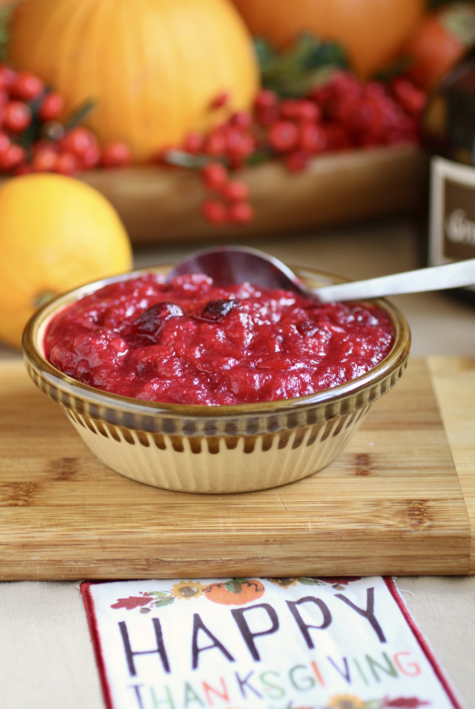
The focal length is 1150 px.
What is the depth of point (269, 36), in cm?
85.6
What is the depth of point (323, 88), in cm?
75.1
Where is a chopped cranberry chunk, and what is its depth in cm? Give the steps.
Location: (217, 310)
Edges: (198, 317), (239, 301)
Size in pixels = sqrt((239 - 198)^2 + (317 - 301)^2) = 44 px
Physical size: about 1.8 cm
Distance from the camera = focal length * physical size / size in pixels = 1150 * 1.8 / 44 = 47.0 cm
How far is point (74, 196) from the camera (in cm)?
59.9
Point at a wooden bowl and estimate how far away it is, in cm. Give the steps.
Location: (272, 195)
Edges: (82, 178), (425, 181)
Size in pixels = sqrt((425 - 82)^2 + (181 - 178)^2) = 343 px
Physical size: about 21.1 cm
Distance from the camera = focal length * physical size / size in pixels = 1150 * 21.1 / 343 = 70.7 cm
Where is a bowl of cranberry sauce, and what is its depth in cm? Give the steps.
Location: (213, 376)
Edges: (29, 371), (398, 379)
Size in pixels = sqrt((398 - 29)^2 + (379 - 371)^2) = 369 px
Physical size: about 14.5 cm
Distance from the camera = focal length * physical size / size in pixels = 1150 * 14.5 / 369 = 45.2 cm
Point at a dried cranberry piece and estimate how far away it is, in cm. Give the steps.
Location: (155, 317)
Edges: (132, 330), (179, 306)
Size in pixels = sqrt((179 - 132)^2 + (330 - 306)^2) = 53 px
Physical size: about 2.2 cm
Distance from the camera = focal length * physical size / size in pixels = 1150 * 2.2 / 53 = 47.7 cm
